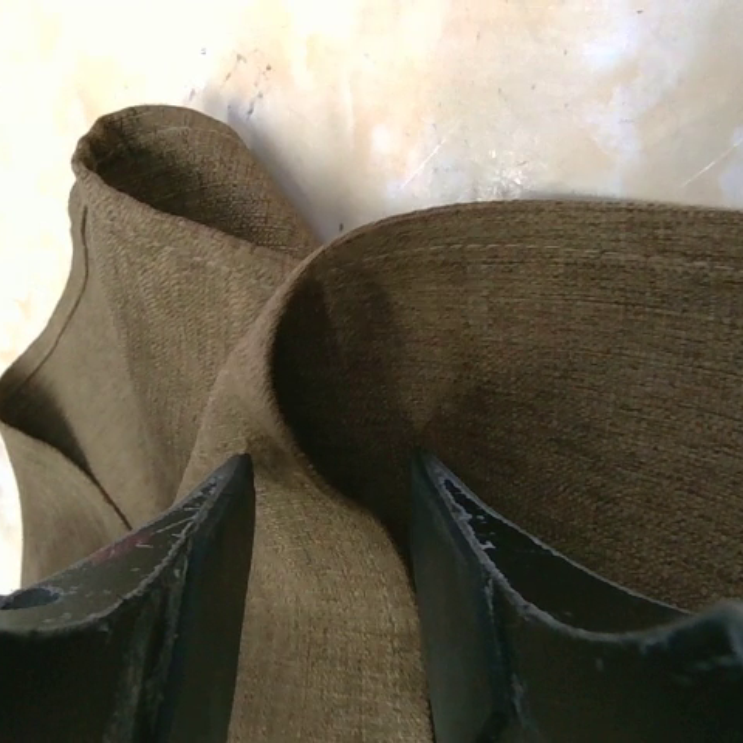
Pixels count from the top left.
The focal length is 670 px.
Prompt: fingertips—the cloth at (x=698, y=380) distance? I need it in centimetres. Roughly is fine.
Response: About 8cm.

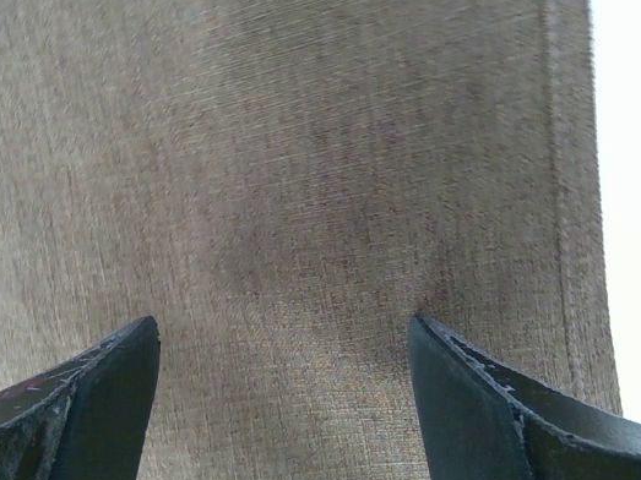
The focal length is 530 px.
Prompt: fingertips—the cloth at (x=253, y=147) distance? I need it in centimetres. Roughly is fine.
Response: About 5cm.

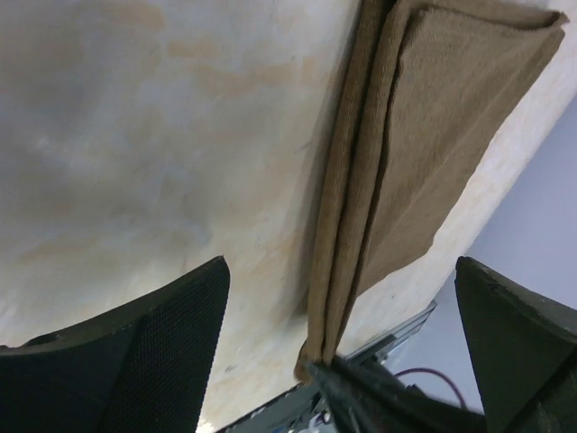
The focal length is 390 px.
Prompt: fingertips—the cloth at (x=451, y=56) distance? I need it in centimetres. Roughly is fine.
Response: About 14cm.

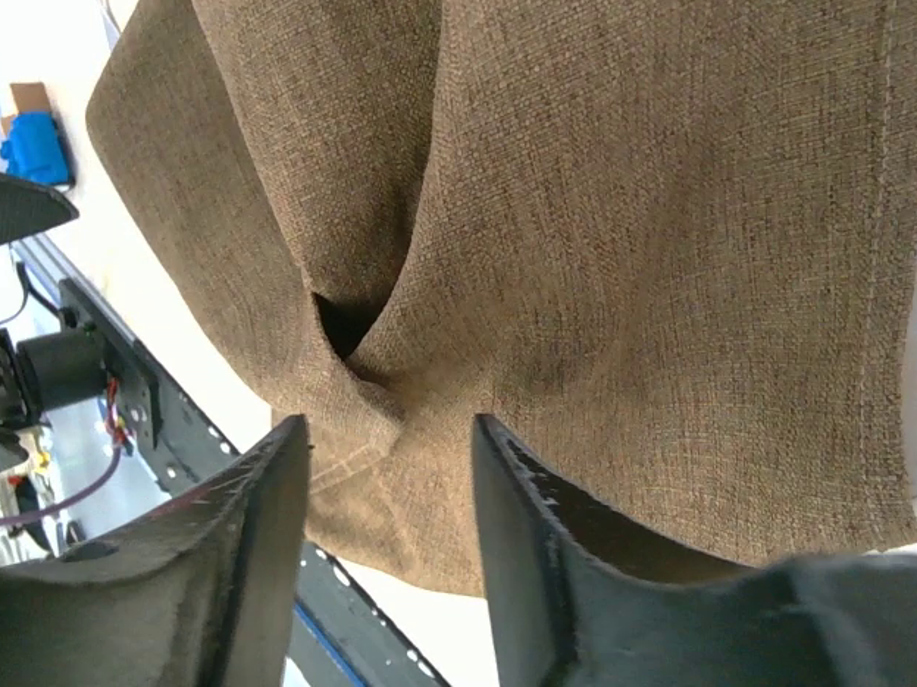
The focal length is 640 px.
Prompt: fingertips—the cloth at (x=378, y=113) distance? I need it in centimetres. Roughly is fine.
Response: About 8cm.

